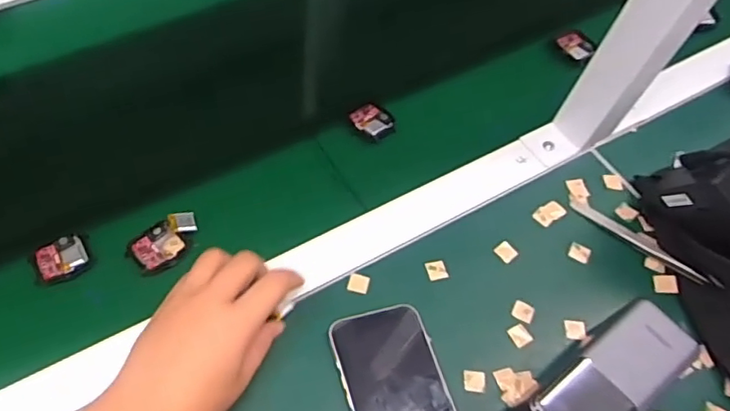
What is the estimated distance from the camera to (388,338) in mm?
425

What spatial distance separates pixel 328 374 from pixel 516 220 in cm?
21.9

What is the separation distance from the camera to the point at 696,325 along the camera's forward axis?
48.9cm

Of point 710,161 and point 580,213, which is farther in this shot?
point 580,213

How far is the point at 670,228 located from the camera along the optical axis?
1.712ft

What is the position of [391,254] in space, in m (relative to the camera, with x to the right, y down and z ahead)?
(0.021, 0.041, 0.481)

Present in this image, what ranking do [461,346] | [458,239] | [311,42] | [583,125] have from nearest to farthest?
[461,346] < [458,239] < [583,125] < [311,42]

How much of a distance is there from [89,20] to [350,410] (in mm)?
523

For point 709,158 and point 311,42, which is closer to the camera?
point 709,158

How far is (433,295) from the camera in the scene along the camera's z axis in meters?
0.467

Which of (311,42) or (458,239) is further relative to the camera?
(311,42)

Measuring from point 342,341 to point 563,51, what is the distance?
1.363 feet

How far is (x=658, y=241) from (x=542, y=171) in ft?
0.367

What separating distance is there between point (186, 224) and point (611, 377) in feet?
1.118

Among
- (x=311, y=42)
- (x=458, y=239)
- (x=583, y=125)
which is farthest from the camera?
(x=311, y=42)

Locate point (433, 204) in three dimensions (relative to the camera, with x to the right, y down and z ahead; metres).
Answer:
(0.059, 0.000, 0.521)

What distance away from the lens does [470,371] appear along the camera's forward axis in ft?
1.446

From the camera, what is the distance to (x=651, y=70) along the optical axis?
1.648 ft

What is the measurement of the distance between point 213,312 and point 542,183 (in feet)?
1.089

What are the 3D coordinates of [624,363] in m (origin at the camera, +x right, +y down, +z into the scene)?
(0.181, 0.113, 0.424)

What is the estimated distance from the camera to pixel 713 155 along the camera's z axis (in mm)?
471

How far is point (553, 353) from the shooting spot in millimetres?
461

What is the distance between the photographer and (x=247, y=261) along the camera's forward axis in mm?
394
